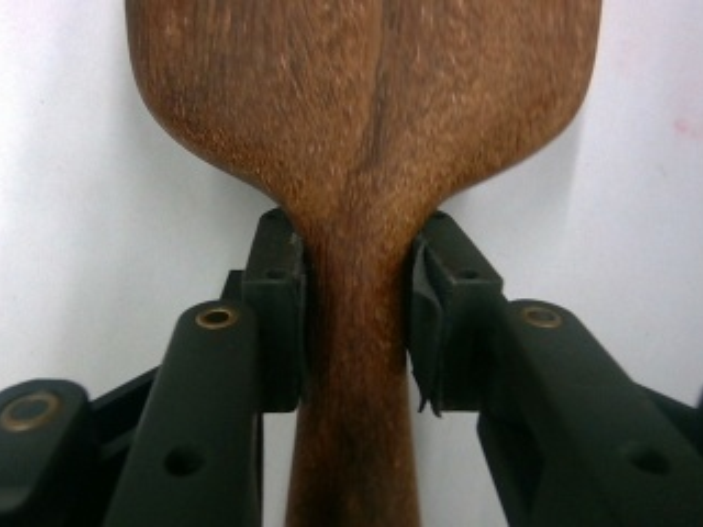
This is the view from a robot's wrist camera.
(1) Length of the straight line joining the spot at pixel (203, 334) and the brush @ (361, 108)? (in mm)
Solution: 45mm.
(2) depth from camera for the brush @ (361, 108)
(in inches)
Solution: 3.2in.
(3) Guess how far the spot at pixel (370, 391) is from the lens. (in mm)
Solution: 82mm.
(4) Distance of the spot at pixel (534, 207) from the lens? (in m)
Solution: 0.117m.
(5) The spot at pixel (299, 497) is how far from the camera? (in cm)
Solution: 8.3cm.
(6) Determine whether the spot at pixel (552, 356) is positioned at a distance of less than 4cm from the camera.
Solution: No.
